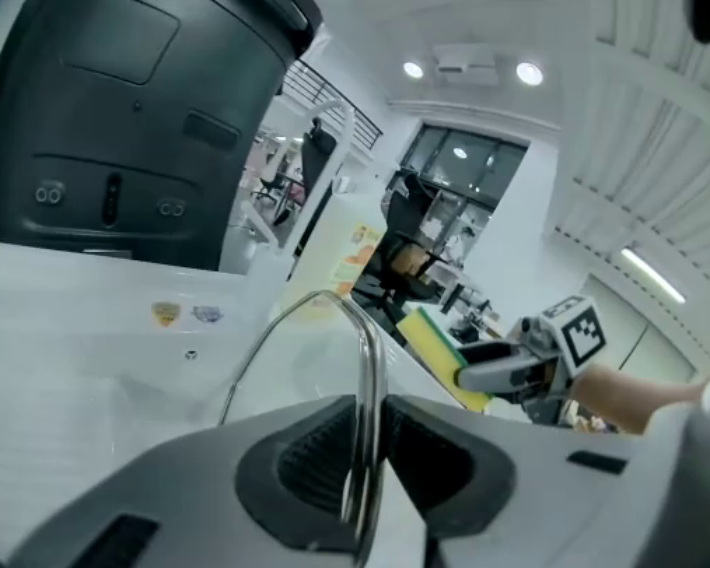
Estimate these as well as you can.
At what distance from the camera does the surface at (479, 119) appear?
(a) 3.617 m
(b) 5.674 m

(a) 3.617 m

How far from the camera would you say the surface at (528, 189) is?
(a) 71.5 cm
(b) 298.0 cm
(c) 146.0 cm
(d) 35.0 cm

(b) 298.0 cm

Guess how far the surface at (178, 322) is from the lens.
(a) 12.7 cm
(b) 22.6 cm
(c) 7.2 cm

(b) 22.6 cm

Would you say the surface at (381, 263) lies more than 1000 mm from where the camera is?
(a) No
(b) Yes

(b) Yes

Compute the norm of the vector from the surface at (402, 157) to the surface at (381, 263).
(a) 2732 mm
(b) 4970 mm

(b) 4970 mm

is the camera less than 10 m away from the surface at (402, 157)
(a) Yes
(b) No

(a) Yes

